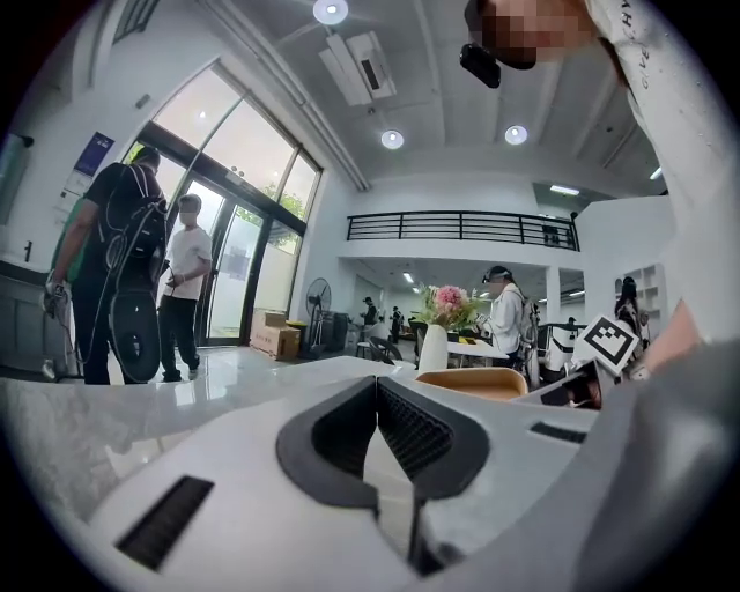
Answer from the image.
I want to know how far the point at [345, 215] is from the point at [355, 349]. (Unit: meters) Digits only.

3.6

I want to know how far the point at [238, 228] is from the point at [420, 133]. (Unit: meters) Digits only.

4.9

I want to know how far the point at [415, 251] is from the point at [227, 265]. (Unit: meters) Digits only.

3.7

How far off is the point at [415, 251] from whoever took this picture (meters)? Digits only.

3.9

Ranking the point at [227, 265] and the point at [355, 349] by distance from the camera, which comes out farther?

point at [355, 349]

Give me the depth of the point at [420, 133]. (Unit: meters) Digits only.

3.7

I'd like the distance from the camera to the point at [345, 215]. (Unit: meters) Digits only.

4.6

Is the point at [238, 228] in front of the point at [226, 372], as seen from the camera? Write 1 for yes and 0 for no.

0

